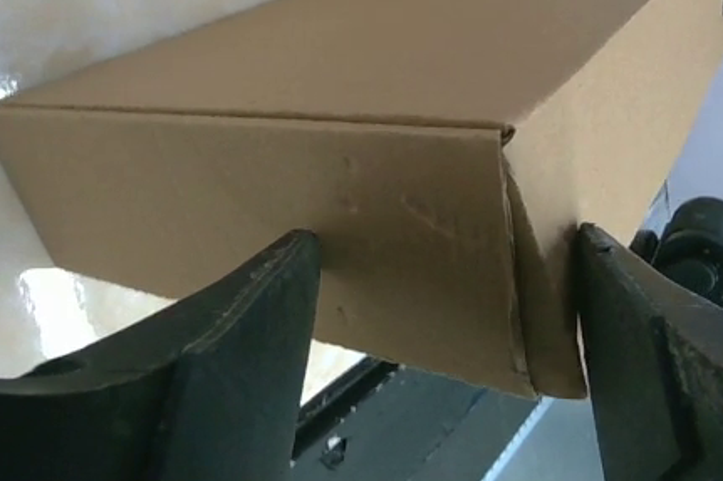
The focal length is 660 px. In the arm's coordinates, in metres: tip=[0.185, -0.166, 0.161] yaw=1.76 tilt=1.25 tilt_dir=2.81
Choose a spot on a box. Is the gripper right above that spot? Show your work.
Box: pixel (442, 108)
Spot straight below the gripper: (89, 236)
Gap right in the picture ≈ -0.024 m (as if seen from straight overhead; perspective puts the point's pixel right of the landing spot)
Gap up in the picture ≈ 0.025 m
Picture right, in the arm's axes = (cos(yaw), sin(yaw)) = (cos(1.76), sin(1.76)) = (-0.188, 0.982)
Picture up, in the arm's axes = (-sin(yaw), cos(yaw)) = (-0.982, -0.188)
Move = gap right × picture right + gap up × picture up = -0.024 × (-0.188, 0.982) + 0.025 × (-0.982, -0.188) = (-0.020, -0.028) m
Goal = tip + move = (0.185, -0.166) + (-0.020, -0.028) = (0.165, -0.194) m
Distance to move = √((-0.020)² + (-0.028)²) = 0.034 m
Lined up (within 0.02 m)? 0.034 ≥ 0.02, so no
